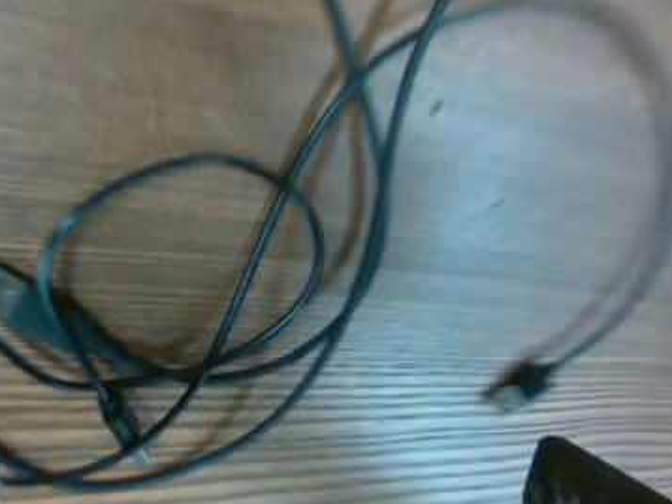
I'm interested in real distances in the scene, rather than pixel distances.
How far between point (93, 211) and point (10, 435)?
83mm

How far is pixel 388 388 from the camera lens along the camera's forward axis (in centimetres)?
26.7

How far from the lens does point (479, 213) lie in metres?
0.258

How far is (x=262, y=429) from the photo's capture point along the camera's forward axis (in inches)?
9.56

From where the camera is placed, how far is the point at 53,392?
0.197 meters

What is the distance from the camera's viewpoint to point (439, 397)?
11.17 inches

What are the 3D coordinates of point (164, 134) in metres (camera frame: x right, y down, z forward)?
(-0.054, -0.037, 0.187)

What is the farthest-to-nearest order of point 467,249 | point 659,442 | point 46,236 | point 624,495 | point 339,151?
point 659,442 > point 467,249 > point 339,151 > point 46,236 > point 624,495

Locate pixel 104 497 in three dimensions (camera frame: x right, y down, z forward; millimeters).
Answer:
(-86, 92, 219)

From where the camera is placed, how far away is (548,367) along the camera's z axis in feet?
1.022

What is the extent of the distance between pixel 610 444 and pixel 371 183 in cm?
23.4

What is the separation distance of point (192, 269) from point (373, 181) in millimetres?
74

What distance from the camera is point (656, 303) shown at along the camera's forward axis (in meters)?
0.334

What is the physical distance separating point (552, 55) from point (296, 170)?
11.6 cm

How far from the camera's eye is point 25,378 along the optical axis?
0.191 metres

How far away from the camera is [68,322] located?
19.1cm

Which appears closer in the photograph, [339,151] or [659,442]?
[339,151]

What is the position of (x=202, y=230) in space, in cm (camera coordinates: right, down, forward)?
(-4.6, -0.7, 20.3)

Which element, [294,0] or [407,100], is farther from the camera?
[407,100]

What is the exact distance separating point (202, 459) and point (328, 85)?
0.488 feet

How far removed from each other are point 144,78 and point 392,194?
102 mm

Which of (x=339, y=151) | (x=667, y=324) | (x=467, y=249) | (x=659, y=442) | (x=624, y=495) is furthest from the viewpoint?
(x=659, y=442)

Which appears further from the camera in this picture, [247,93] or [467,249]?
[467,249]
